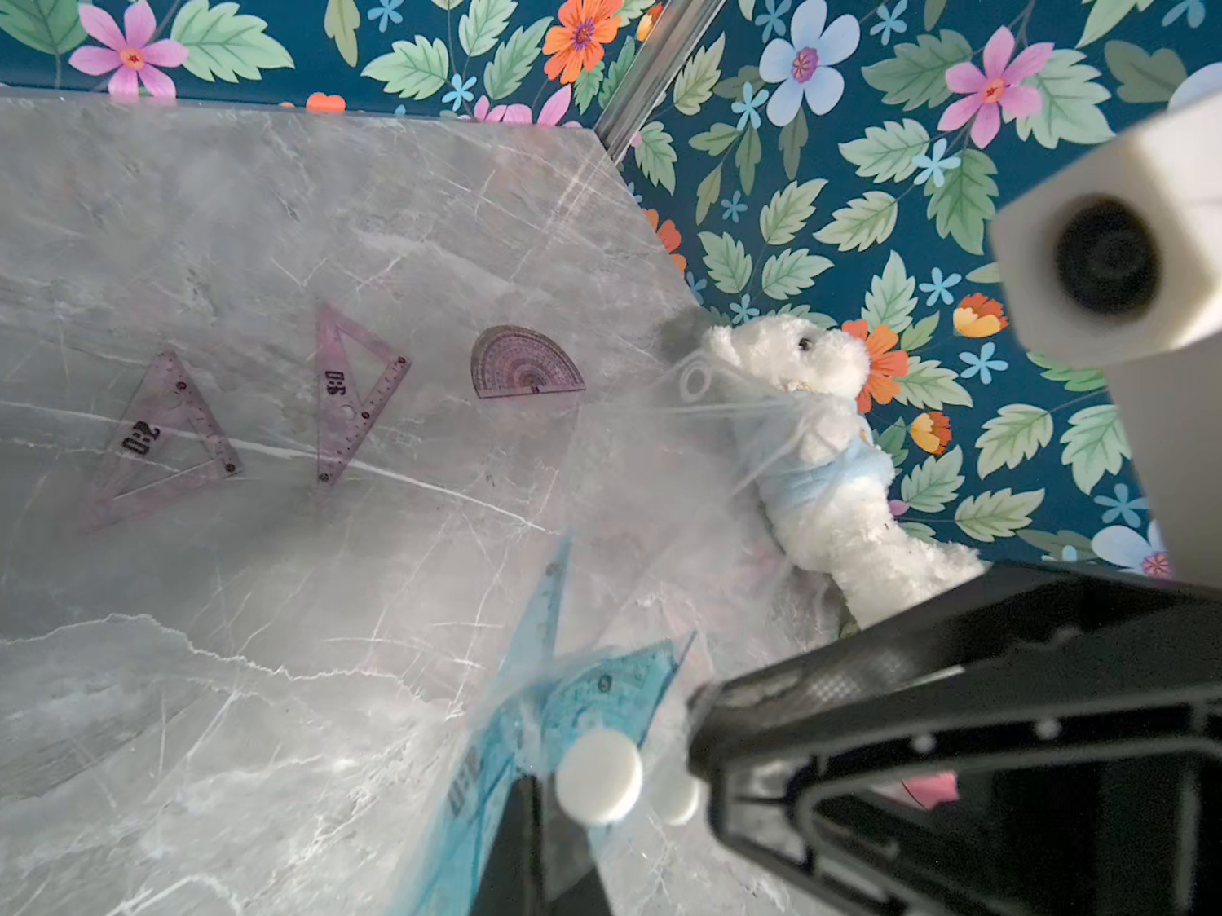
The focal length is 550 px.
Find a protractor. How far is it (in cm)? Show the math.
Location: (524, 365)
Edges: (523, 327), (529, 395)
Apparent size = √((529 − 523)² + (395 − 327)²) = 68 px
Actual size ≈ 5.6 cm
Distance from the camera = focal length × actual size ÷ apparent size = 550 × 5.6 ÷ 68 = 45.3 cm
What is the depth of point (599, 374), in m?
0.460
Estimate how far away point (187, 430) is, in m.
0.284
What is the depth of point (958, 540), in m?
0.544
